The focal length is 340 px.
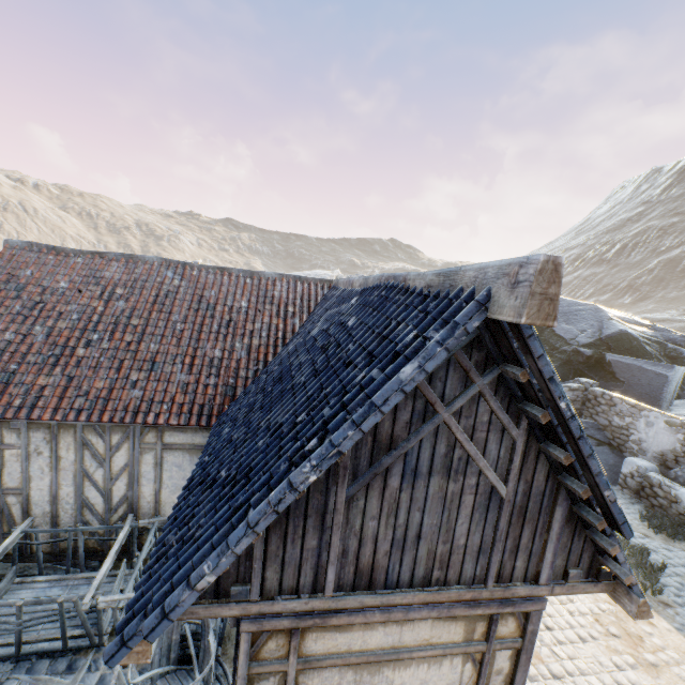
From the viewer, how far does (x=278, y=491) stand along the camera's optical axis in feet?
7.94

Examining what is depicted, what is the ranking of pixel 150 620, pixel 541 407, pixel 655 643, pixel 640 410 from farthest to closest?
1. pixel 640 410
2. pixel 655 643
3. pixel 541 407
4. pixel 150 620

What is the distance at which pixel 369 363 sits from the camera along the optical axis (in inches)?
121

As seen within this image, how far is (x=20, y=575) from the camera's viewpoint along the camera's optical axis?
20.3 feet

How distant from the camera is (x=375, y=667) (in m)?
3.29

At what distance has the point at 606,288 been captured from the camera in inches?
2825

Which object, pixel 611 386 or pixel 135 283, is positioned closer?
pixel 135 283

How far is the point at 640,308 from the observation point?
62.1m

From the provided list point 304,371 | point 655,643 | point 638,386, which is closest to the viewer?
point 304,371

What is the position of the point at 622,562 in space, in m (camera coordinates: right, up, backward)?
(2.76, -2.17, -3.38)

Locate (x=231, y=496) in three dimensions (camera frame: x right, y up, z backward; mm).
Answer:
(-999, -1385, -3088)

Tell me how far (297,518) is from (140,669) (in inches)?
185

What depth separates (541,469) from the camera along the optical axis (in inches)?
129

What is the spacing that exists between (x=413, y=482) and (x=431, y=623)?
1.52 m

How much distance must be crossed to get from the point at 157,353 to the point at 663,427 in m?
15.8

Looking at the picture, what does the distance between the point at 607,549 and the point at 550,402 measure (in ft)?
5.80

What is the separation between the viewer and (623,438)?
12977mm

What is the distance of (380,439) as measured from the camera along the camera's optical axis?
2.91 m

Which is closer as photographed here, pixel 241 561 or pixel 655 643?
pixel 241 561

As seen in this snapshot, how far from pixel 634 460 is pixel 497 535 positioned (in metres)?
12.4

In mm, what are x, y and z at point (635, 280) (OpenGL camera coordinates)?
(58279, 12252, -68188)

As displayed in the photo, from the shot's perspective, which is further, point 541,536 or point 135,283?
point 135,283

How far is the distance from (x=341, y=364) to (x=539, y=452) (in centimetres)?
207
